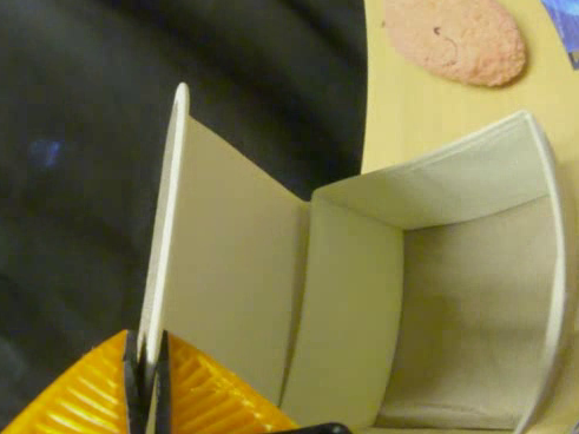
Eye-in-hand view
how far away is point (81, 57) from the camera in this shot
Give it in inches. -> 15.4 inches
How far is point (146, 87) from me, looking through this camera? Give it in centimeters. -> 44.6 centimeters
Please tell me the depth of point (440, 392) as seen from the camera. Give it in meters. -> 0.331 meters
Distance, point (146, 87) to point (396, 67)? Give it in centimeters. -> 35.2 centimeters
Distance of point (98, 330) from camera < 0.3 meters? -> no
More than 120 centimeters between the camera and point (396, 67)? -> no
